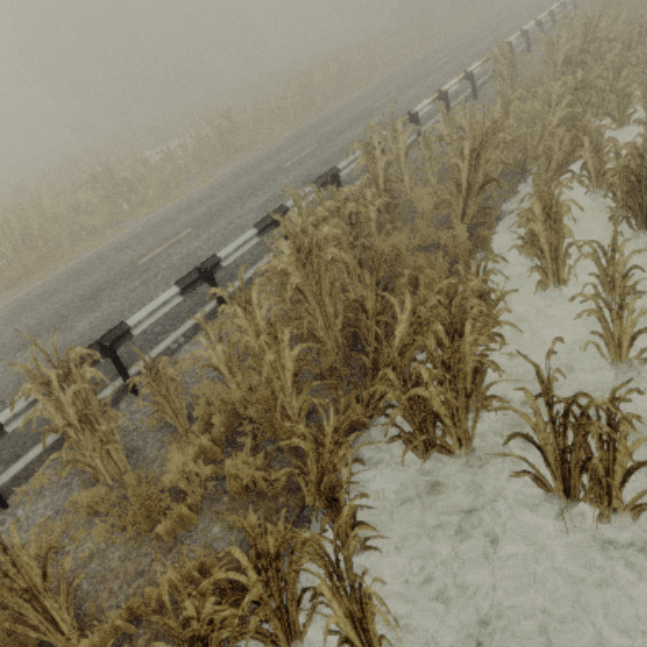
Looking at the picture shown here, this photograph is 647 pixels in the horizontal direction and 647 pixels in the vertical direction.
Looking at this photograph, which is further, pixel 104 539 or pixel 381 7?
pixel 381 7

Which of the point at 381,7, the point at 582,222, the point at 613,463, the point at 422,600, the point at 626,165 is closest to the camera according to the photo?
the point at 613,463

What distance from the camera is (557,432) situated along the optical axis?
427 cm

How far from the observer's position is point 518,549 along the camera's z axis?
187 inches

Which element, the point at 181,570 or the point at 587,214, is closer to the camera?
the point at 181,570

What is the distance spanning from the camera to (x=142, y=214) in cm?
1690

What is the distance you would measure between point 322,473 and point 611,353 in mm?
3252

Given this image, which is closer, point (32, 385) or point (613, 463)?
point (613, 463)

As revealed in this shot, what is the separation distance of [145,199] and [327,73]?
13.2 metres

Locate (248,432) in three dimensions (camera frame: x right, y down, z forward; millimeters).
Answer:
(-798, 1105, 5597)

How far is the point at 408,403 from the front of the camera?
16.5ft

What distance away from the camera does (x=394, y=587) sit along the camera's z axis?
188 inches

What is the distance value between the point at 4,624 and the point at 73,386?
2.03 meters

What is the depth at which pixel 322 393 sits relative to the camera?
636cm

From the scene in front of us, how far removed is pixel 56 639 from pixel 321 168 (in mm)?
11967

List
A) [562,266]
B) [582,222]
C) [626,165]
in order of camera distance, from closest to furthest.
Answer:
[562,266] < [626,165] < [582,222]

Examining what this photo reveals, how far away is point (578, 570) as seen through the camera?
449cm

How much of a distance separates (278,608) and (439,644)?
1310mm

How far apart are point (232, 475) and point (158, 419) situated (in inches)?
76.3

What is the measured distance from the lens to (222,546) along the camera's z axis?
5.00 m

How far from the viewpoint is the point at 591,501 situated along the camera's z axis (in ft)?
14.8

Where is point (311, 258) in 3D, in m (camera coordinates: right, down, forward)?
(-0.16, -0.80, 6.21)
